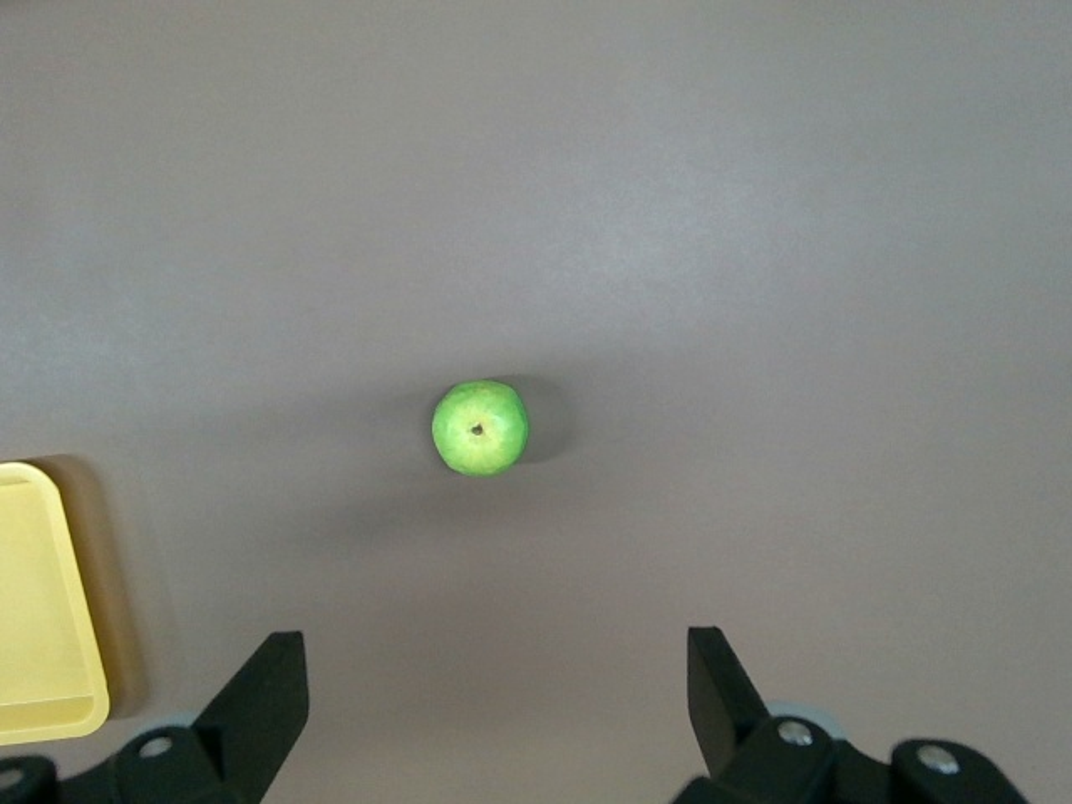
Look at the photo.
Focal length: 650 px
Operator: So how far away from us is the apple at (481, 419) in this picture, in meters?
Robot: 0.502 meters.
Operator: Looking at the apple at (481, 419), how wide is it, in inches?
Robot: 3.0 inches.
